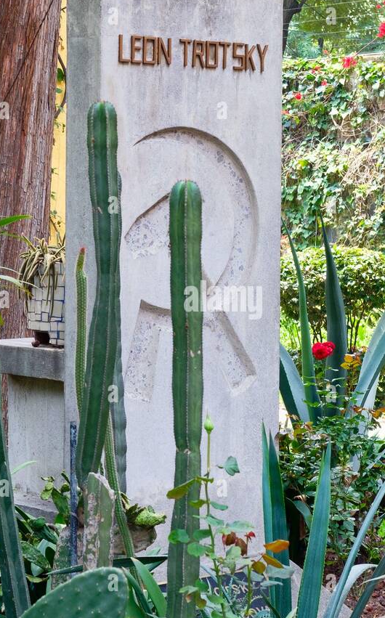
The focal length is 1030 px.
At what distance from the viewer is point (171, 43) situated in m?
4.03

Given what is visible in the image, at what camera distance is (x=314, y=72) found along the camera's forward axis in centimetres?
1125

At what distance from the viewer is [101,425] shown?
2.18 m

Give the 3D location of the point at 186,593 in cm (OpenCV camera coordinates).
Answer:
(-1, 53, 189)

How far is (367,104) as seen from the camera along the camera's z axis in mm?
10740

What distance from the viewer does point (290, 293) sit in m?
8.00

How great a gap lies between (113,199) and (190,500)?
660 mm

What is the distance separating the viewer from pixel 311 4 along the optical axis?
1623cm

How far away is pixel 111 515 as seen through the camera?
6.63ft

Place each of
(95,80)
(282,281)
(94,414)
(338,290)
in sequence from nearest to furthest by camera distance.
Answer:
1. (94,414)
2. (95,80)
3. (338,290)
4. (282,281)

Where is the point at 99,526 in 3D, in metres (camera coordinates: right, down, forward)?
(-0.18, 0.42, 1.99)

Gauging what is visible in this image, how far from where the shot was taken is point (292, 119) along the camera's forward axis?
11449mm

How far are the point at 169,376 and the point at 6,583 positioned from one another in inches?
69.1

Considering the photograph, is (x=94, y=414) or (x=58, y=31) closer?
(x=94, y=414)

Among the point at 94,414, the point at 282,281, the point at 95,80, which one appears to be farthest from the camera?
the point at 282,281

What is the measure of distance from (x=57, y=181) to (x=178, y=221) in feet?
22.3

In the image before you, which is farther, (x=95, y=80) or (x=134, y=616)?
(x=95, y=80)

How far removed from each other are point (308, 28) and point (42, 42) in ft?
41.5

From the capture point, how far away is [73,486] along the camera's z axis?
2.55m

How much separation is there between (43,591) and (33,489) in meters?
1.49

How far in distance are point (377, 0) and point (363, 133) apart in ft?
17.4

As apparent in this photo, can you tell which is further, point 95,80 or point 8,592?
point 95,80

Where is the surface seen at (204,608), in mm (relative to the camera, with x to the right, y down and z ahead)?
(25, 640, 2177)
